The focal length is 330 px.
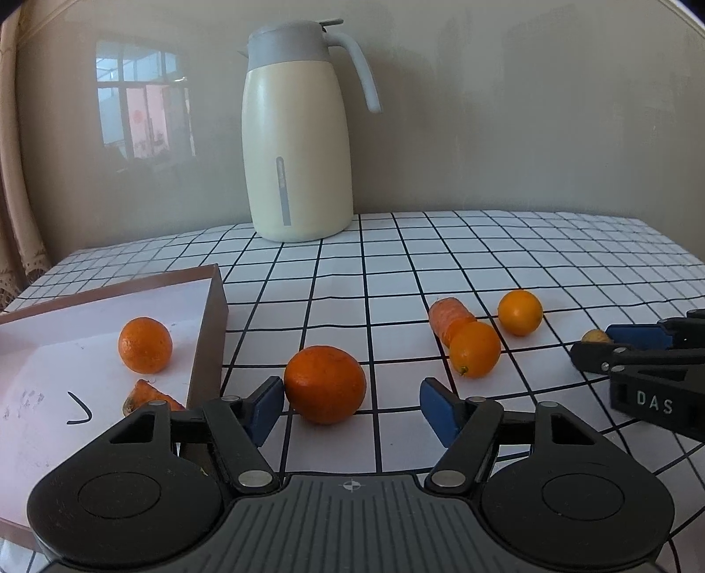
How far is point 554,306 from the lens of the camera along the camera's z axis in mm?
247

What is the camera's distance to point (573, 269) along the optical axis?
0.990 feet

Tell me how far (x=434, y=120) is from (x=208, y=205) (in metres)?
0.370

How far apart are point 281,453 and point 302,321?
0.117m

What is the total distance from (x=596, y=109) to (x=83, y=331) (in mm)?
778

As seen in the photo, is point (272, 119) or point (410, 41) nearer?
point (272, 119)

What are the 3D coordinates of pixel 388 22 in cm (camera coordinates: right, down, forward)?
(5.1, -39.9, 33.5)

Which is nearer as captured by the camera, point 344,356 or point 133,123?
point 344,356

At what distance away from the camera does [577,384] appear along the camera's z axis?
0.173 metres

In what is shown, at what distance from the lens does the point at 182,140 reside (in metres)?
0.419

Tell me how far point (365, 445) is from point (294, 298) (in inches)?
6.22

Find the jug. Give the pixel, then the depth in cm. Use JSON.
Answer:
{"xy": [299, 146], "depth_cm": 32.8}

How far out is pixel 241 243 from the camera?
0.406m

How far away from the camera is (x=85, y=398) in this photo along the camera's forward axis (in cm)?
17.3

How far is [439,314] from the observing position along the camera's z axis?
213mm

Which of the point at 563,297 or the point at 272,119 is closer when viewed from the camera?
the point at 563,297

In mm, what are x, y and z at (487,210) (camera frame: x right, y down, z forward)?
(211, -148, 469)

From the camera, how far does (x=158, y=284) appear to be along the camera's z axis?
23.5 cm

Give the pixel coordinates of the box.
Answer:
(211, 334)
